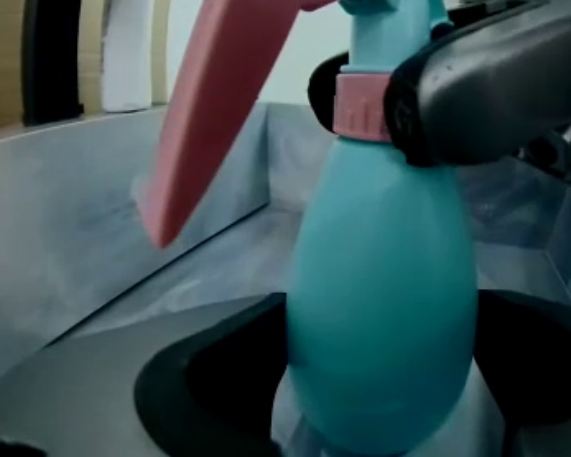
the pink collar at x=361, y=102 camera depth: 49 millimeters
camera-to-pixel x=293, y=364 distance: 84 millimeters
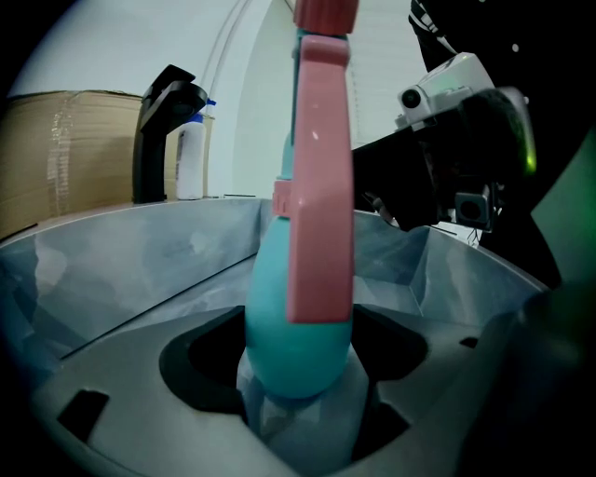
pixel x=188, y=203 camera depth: 159 millimeters
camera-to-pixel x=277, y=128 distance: 672 millimeters
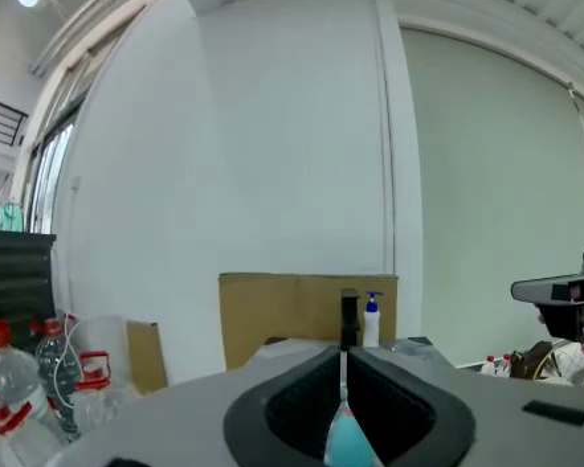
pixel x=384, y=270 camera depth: 598 millimeters
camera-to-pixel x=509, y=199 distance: 595 millimeters
